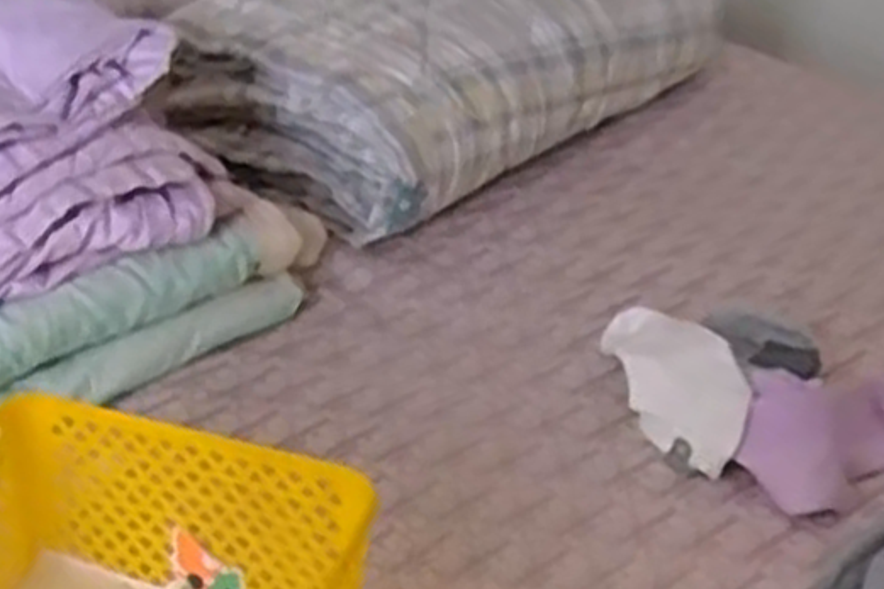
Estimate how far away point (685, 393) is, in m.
0.789
